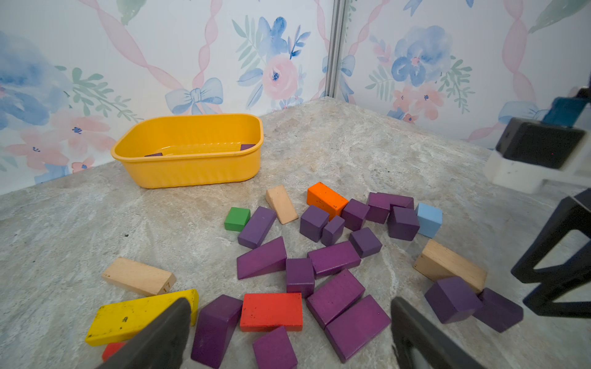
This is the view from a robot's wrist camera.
To put a marker next to the purple bar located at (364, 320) on the side nearest the yellow block located at (122, 318), should it go on the left or right of the purple bar in the photo?
Answer: Left.
If a scanner swept across the photo starting from its right edge, which would it reach first, the yellow block located at (122, 318) or the purple bar?
Answer: The purple bar.
